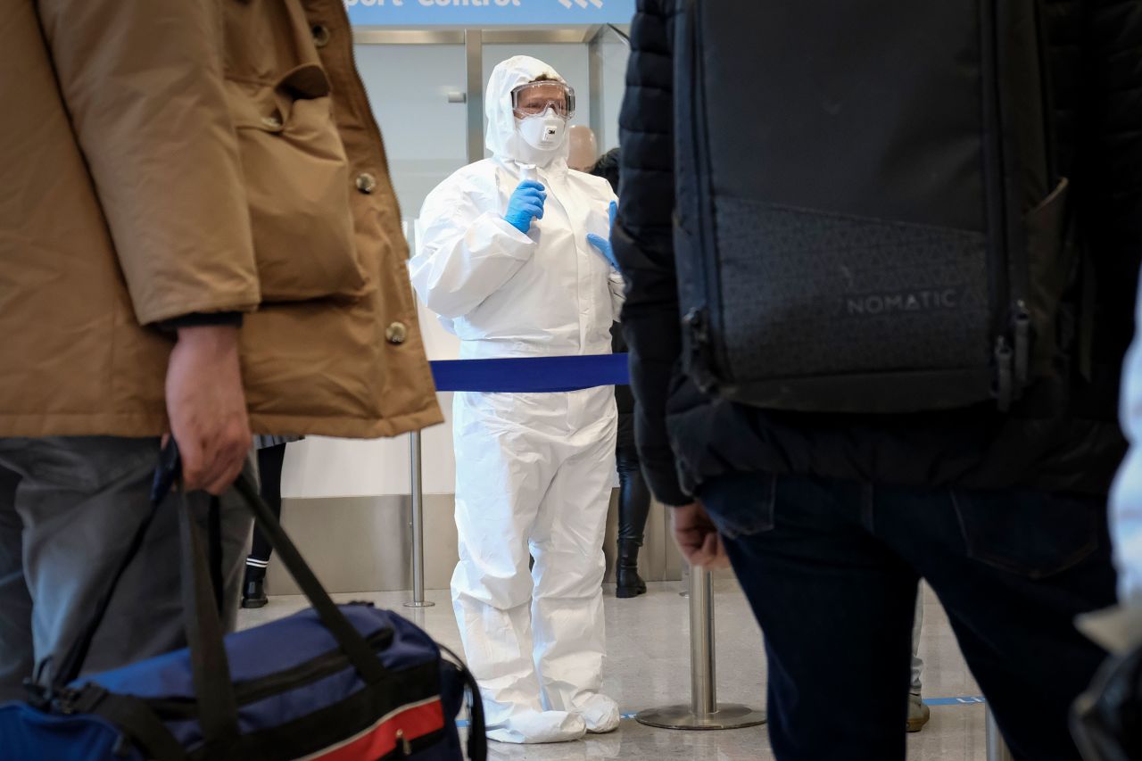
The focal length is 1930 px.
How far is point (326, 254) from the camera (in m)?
3.016
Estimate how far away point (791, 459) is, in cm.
282.2
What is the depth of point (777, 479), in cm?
285.0
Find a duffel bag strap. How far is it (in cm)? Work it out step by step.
Location: (206, 635)
Opposite edges: (180, 480), (221, 752)
Size in pixels = √((221 − 180)² + (752 − 480)²) = 275 px
Actual size ≈ 40.4 cm
Depth = focal length × actual size / size in pixels = 1930 × 40.4 / 275 = 283.5 cm
